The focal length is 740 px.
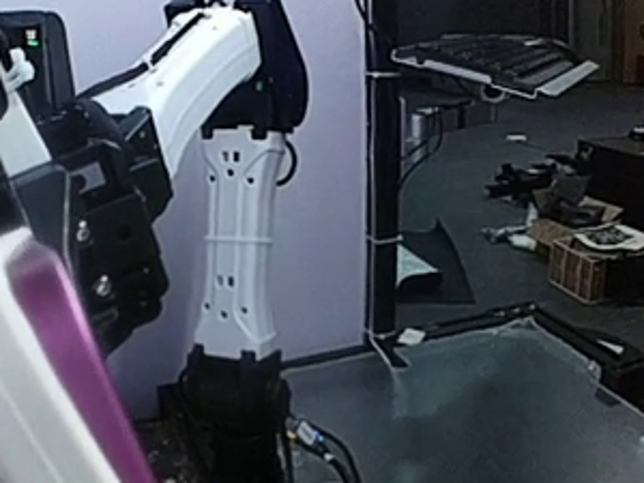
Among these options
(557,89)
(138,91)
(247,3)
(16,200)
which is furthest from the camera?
(557,89)

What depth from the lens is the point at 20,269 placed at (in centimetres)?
7.9

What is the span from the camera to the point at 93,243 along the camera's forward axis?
245 millimetres

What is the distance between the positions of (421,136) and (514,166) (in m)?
3.88

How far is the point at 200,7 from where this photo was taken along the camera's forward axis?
55.1 centimetres

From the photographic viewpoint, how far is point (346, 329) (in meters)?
0.95

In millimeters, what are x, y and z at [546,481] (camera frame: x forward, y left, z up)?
(684, -227, -233)

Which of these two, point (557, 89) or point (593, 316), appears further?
point (593, 316)

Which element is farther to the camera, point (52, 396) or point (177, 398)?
point (177, 398)

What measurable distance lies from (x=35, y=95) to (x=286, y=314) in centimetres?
64.0

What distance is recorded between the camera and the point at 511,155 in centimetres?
508.6

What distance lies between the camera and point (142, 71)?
46.3 cm

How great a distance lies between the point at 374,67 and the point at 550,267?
8.853 ft

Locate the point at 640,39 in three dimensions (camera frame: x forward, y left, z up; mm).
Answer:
(4966, -2367, 1470)

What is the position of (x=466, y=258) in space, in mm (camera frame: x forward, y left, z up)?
(3555, -707, -80)

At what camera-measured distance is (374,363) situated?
0.93m

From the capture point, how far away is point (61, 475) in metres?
0.07

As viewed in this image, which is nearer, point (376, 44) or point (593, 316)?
point (376, 44)

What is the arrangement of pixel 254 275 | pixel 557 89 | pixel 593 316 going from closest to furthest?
1. pixel 254 275
2. pixel 557 89
3. pixel 593 316

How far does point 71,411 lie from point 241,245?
531mm

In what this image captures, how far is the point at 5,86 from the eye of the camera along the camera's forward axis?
0.22 meters

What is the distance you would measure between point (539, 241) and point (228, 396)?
309.9cm

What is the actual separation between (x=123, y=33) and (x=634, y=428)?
27.77 inches
